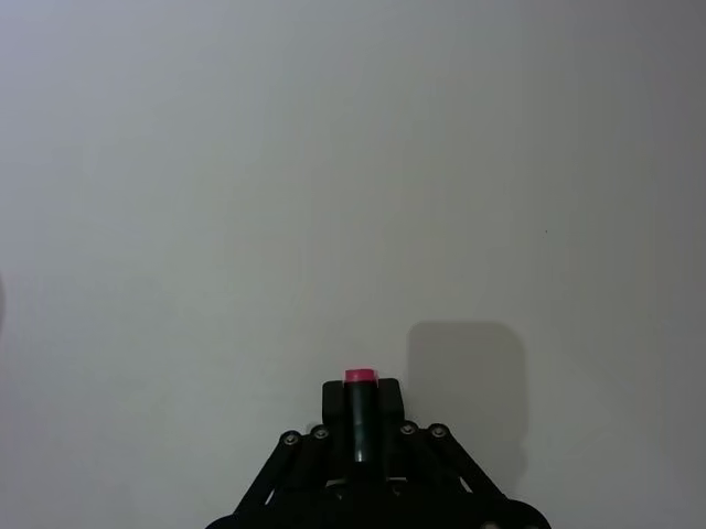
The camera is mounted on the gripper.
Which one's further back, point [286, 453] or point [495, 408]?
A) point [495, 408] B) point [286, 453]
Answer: A
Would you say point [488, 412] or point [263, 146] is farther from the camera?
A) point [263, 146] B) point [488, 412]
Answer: A
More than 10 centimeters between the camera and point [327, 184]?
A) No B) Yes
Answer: B
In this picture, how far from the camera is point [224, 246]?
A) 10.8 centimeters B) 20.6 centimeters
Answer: B
